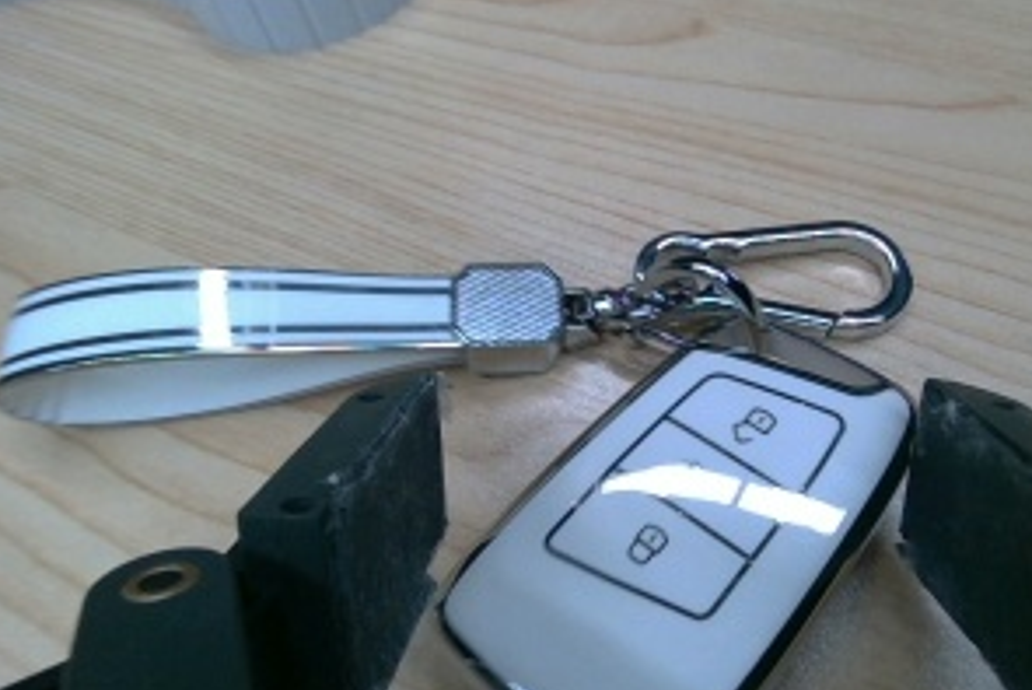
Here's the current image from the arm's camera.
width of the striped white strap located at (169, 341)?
2.0 cm
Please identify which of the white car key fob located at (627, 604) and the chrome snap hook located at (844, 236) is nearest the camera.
the white car key fob
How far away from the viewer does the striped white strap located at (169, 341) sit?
11.5 cm
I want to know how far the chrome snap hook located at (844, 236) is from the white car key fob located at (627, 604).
7.7 cm
